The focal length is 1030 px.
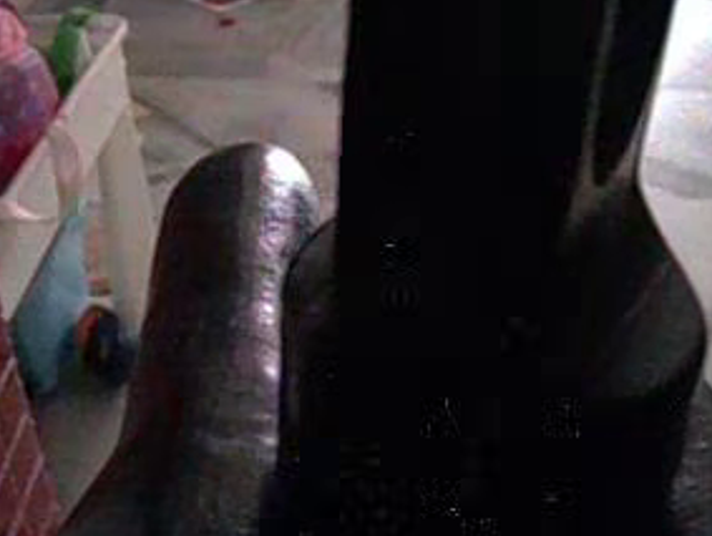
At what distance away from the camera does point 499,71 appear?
2.37 inches

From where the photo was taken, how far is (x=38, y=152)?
0.85m

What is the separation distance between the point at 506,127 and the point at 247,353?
0.02 metres

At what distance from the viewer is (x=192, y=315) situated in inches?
2.97

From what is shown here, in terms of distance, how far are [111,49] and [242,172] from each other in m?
1.00

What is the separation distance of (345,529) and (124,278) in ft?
3.82

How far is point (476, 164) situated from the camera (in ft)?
0.20

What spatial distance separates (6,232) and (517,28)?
0.78m

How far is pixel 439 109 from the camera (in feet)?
0.20

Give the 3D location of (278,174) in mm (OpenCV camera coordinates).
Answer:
(-7, -9, 97)

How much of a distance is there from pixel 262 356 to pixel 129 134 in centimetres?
108.4

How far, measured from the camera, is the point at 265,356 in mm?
72

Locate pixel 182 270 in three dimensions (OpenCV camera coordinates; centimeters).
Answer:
(-1.4, 0.0, 8.3)

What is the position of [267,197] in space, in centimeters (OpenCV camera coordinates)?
(-0.8, -0.6, 9.1)

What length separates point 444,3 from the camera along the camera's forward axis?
0.196ft

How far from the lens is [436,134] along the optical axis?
0.06 metres

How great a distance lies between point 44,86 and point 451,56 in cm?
86.2

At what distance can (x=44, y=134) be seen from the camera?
33.92 inches
